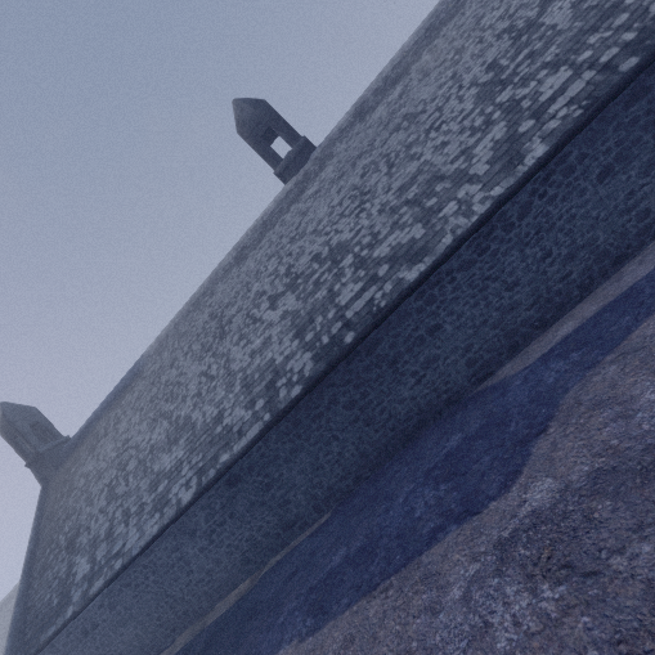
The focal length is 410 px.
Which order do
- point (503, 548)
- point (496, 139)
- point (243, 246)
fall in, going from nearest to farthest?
point (503, 548) → point (496, 139) → point (243, 246)

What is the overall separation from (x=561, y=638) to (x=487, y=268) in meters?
7.51

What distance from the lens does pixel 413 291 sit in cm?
982

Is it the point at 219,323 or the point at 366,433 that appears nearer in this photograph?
the point at 366,433

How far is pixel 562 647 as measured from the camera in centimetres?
340

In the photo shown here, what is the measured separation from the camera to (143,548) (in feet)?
40.2

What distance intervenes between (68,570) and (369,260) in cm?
1561

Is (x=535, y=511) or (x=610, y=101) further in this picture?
(x=610, y=101)

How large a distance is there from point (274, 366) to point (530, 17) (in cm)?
1157

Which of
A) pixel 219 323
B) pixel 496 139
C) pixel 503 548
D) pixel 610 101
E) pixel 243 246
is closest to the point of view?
pixel 503 548

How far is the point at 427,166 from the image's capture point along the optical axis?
11486 mm

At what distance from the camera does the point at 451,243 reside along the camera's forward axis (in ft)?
31.3

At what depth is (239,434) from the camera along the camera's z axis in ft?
37.8

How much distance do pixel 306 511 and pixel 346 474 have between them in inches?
65.0

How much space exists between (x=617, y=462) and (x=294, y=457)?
26.1ft

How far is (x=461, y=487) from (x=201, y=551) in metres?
9.02

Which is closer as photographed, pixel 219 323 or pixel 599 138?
pixel 599 138

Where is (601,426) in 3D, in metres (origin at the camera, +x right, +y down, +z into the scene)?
(3.48, 1.27, 5.35)

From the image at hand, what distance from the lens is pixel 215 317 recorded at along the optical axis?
15916 mm

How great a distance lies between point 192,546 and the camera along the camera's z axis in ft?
39.7

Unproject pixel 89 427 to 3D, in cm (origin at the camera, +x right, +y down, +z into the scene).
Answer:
(-1160, 490, 1940)

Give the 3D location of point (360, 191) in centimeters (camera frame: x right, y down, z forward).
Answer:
(102, -428, 1323)

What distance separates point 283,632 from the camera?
24.3 ft
